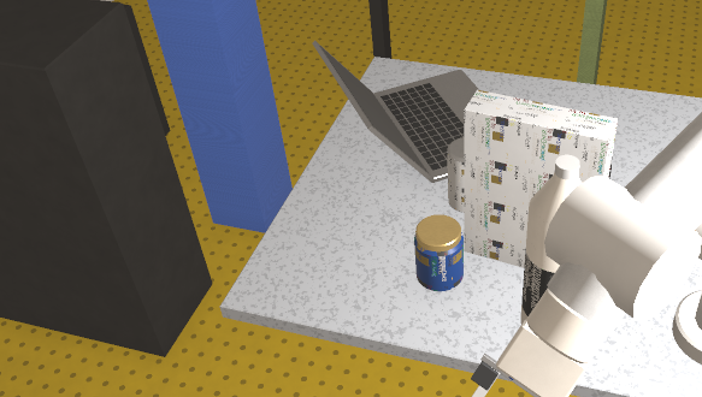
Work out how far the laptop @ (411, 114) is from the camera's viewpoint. From the look of it, the laptop @ (411, 114) is 5 ft from the camera.
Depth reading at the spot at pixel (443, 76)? Relative to the camera, the spot at pixel (443, 76) sits at a depth of 5 ft.
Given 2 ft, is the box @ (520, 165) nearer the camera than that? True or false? False.
